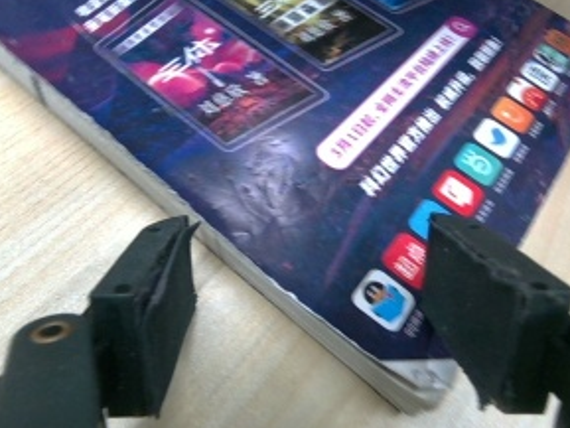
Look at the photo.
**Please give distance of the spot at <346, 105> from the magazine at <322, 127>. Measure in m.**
0.014m

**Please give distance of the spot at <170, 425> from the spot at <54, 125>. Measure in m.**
0.091m

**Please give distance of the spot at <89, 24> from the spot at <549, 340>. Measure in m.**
0.141m

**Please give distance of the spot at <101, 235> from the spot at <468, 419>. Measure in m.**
0.105m

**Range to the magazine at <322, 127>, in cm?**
12.1cm

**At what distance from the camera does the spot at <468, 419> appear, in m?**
0.107m

